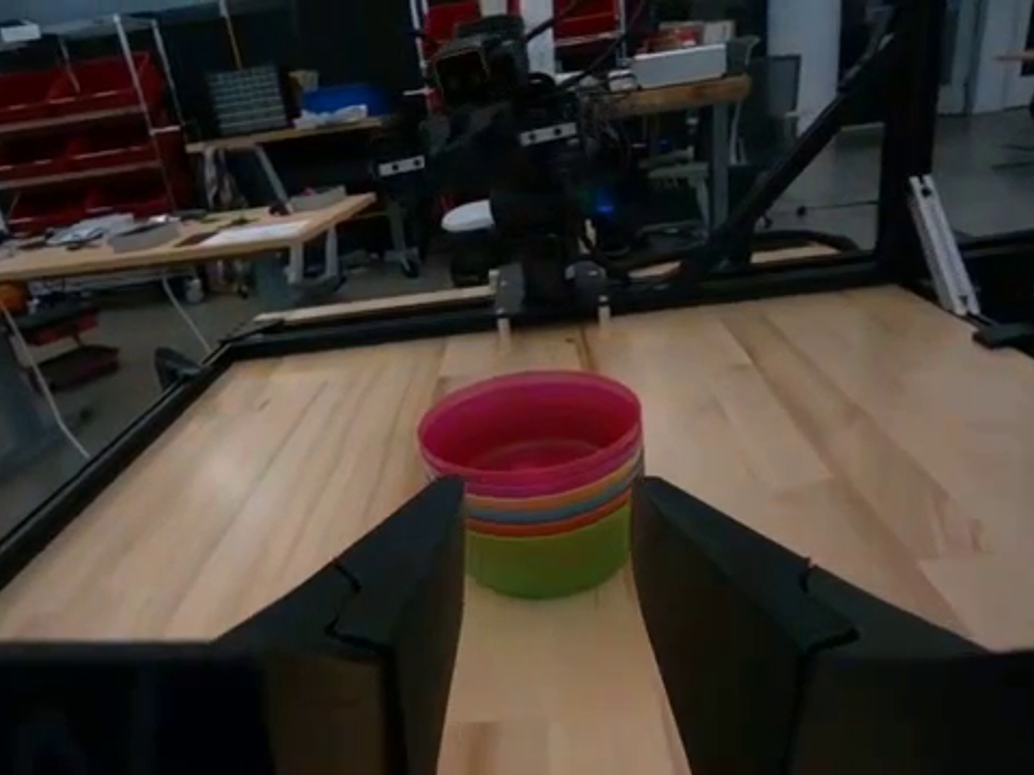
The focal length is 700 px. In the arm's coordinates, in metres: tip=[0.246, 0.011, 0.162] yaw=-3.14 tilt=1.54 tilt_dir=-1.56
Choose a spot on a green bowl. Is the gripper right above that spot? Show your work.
Green bowl: at (548, 567)
Spot straight below the gripper: below the image
Gap right in the image ≈ -0.007 m
Gap up in the image ≈ 0.195 m
Image right, in the arm's axes = (cos(yaw), sin(yaw)) = (cos(-3.14), sin(-3.14)) = (-1.000, -0.002)
Image up, in the arm's axes = (-sin(yaw), cos(yaw)) = (0.002, -1.000)
Move = gap right · image right + gap up · image up = -0.007 · (-1.000, -0.002) + 0.195 · (0.002, -1.000) = (0.007, -0.195) m
New position = tip + move = (0.246, 0.011) + (0.007, -0.195) = (0.253, -0.184) m
Distance to move = √(0.007² + (-0.195)²) = 0.195 m
Lined up (within 0.02 m)? 0.195 ≥ 0.02, so no
